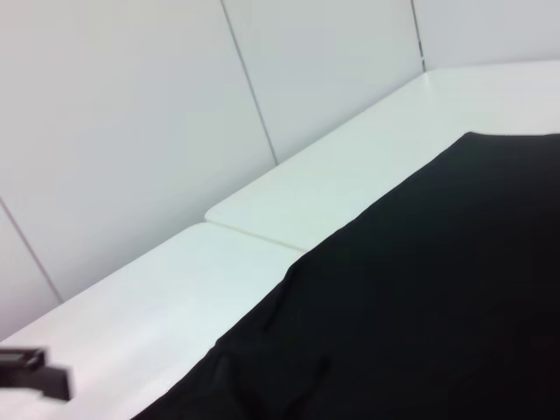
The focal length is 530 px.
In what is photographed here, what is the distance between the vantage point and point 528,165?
0.607 m

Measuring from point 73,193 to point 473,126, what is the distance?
573 millimetres

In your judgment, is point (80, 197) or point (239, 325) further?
point (80, 197)

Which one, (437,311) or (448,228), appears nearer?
(437,311)

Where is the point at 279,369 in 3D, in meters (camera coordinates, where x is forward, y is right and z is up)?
(0.433, -0.005, -0.129)

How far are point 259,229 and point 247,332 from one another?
0.733 ft

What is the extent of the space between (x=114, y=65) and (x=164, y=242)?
10.02 inches

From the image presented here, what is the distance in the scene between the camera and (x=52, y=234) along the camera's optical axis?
29.01 inches

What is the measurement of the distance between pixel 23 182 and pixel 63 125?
0.298 ft

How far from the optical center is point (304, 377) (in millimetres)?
419

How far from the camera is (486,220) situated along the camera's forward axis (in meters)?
0.535

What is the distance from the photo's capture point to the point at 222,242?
69.8 centimetres

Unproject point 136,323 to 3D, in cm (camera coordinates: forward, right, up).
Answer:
(58.4, -16.2, -12.2)

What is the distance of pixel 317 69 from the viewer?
36.16 inches

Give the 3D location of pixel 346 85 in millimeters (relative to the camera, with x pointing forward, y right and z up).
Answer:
(966, 112, 230)

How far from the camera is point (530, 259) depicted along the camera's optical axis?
46.3 cm

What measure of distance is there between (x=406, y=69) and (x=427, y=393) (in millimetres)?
799

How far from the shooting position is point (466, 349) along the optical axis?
15.53 inches

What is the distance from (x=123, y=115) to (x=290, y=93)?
0.940 ft

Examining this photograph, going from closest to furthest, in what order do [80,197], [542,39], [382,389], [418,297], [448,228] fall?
[382,389] → [418,297] → [448,228] → [80,197] → [542,39]

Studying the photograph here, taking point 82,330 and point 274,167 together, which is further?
point 274,167

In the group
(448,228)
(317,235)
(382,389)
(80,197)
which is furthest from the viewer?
(80,197)

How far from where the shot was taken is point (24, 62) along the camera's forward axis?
2.191ft
